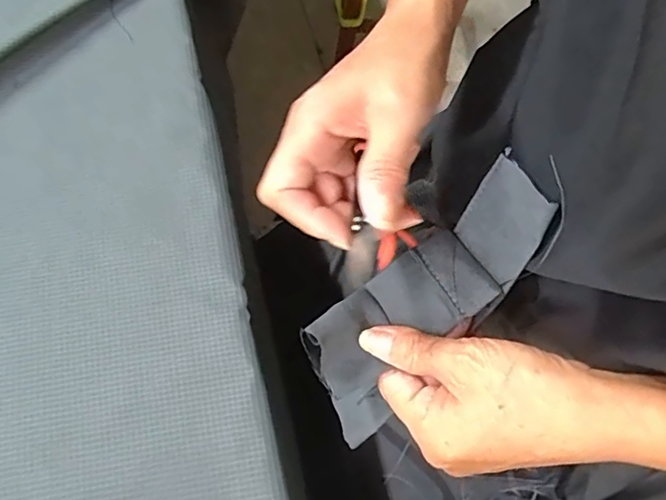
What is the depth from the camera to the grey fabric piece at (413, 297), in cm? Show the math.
Edges: (332, 401), (554, 202)
Real span across the line of sight ≈ 14.3 cm
Span in the image = √((554 − 332)² + (401 − 202)²) = 298 px
Focal length ≈ 520 px
Depth = focal length × real span / span in the image = 520 × 14.3 / 298 = 25.0 cm
